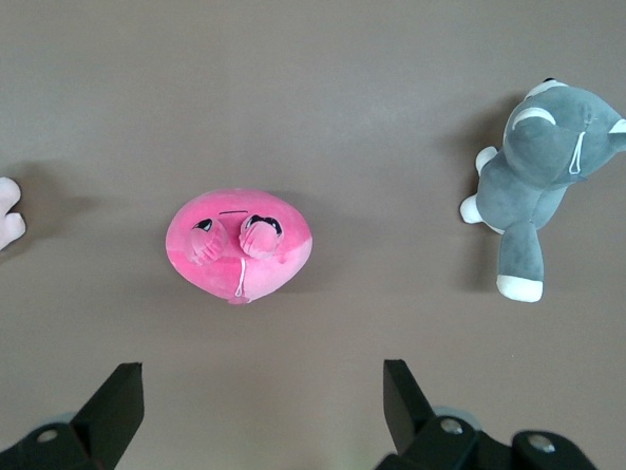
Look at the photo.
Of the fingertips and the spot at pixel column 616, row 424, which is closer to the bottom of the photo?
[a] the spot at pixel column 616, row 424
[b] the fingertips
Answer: a
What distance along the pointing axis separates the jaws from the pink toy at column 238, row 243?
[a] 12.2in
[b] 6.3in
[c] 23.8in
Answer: a
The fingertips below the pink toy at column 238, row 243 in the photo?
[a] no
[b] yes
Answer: b
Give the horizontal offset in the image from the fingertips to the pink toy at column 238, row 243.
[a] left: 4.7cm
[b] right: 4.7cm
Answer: a
